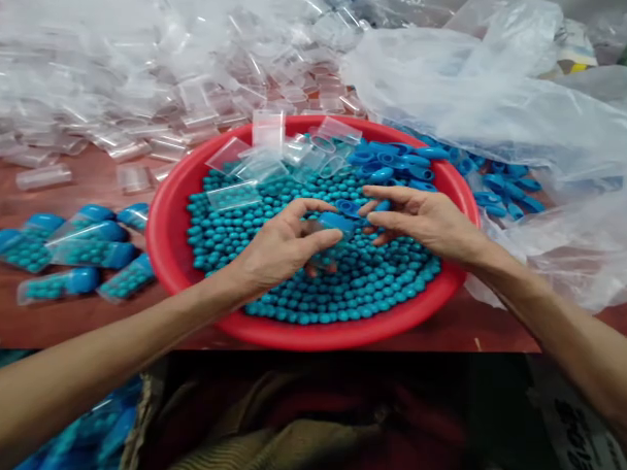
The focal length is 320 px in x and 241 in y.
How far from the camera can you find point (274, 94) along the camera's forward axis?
1.748 feet

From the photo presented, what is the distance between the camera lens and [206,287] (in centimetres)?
25.6

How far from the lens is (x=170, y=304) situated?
254 millimetres

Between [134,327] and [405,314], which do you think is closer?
[134,327]

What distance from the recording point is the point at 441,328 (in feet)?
1.33

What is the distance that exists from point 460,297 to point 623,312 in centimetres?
21.4

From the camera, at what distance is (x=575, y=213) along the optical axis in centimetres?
39.3

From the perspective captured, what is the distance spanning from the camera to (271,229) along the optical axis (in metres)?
0.28

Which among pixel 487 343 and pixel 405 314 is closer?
pixel 405 314

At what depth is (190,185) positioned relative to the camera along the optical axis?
0.36 metres

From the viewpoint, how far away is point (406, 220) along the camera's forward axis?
0.27 metres

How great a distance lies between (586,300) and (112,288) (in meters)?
0.53

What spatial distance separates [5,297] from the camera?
427 mm

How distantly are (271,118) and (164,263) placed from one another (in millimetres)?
228

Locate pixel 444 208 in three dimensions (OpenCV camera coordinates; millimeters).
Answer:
(106, -29, 255)

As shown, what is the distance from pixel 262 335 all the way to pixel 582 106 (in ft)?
1.30

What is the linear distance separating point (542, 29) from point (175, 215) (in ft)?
1.70

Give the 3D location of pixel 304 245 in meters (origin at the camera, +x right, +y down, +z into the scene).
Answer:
(-0.007, 0.009, 0.275)

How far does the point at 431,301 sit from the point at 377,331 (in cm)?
5.8

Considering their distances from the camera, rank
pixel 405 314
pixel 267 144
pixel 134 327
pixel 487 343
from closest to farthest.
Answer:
pixel 134 327, pixel 405 314, pixel 267 144, pixel 487 343

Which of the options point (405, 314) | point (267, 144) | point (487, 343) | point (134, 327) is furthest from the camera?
point (487, 343)

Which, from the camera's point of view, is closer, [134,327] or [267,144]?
[134,327]

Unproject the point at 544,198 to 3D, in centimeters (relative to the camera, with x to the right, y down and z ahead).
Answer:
(35.9, -7.2, 46.5)
